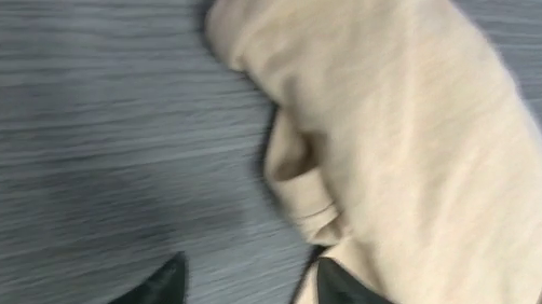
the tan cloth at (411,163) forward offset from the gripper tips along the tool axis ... 0.041 m
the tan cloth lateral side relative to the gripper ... right
